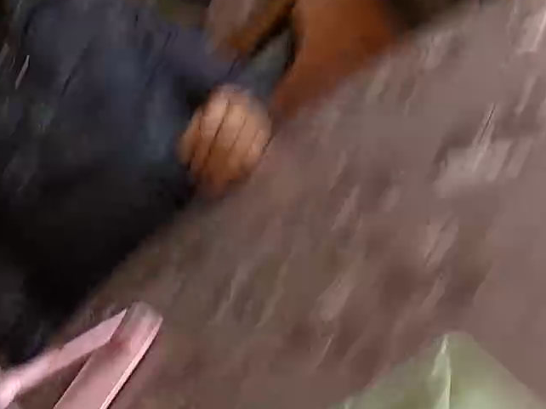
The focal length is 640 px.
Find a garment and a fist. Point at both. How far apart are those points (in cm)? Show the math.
Garment: pixel (27, 163), depth ≈ 71.4 cm
Fist: pixel (221, 148), depth ≈ 58.7 cm
Difference in the image plane ≈ 22.1 cm
Depth difference = 71.4 - 58.7 = 12.7 cm
Straight-line distance = √(difference in the image plane² + depth difference²) = √(22.1² + 12.7²) = 25.5 cm
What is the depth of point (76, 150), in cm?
72.3
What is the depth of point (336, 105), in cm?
58.6
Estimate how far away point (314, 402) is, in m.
0.309
